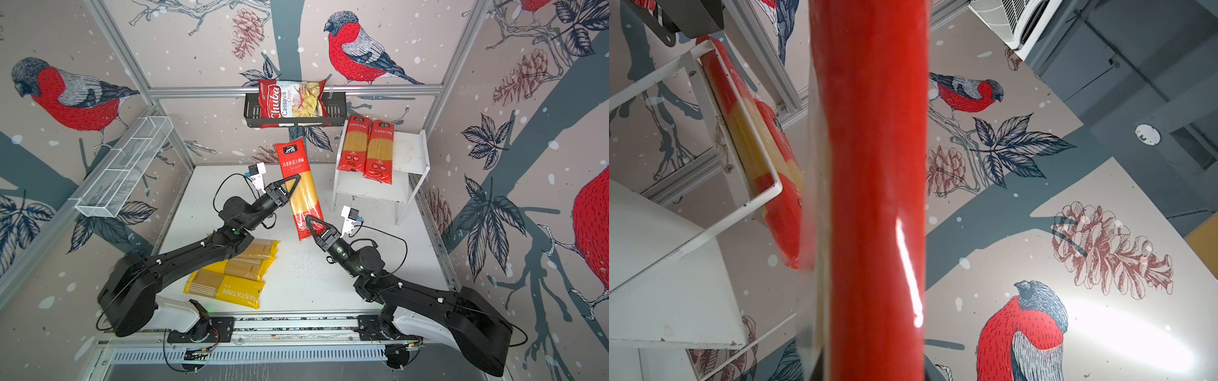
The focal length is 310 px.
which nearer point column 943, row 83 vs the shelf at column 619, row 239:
the shelf at column 619, row 239
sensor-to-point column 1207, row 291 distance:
27.9 in
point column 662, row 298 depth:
12.6 in
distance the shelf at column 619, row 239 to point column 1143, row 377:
34.5 in
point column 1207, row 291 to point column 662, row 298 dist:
36.8 in
